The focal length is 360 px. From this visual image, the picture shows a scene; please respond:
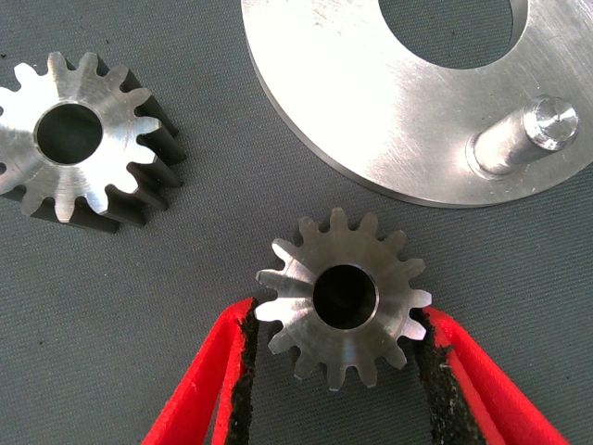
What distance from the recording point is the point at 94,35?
11.2 cm

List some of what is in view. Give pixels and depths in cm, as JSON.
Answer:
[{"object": "pin", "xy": [529, 134], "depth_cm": 8.5}, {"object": "disc", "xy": [389, 93], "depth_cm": 11.0}]

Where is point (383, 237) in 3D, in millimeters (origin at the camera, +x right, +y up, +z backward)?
(24, -4, -109)

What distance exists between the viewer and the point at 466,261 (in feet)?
0.365

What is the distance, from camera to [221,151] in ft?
0.361

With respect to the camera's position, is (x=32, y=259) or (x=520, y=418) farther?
(x=32, y=259)

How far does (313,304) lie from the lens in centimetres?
8.6

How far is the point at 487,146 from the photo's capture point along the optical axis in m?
0.100

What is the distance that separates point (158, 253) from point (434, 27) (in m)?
0.116

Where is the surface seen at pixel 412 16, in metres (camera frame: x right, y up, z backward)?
(0.037, 0.071, -0.121)

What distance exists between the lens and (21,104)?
0.273 feet

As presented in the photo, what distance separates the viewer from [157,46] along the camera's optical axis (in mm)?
113

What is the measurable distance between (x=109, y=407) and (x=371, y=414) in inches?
2.87

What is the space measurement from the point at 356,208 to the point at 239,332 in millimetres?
51

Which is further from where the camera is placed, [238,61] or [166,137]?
[238,61]

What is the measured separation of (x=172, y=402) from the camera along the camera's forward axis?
63 millimetres

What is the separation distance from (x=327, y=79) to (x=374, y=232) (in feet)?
0.164

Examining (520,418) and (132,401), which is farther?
(132,401)
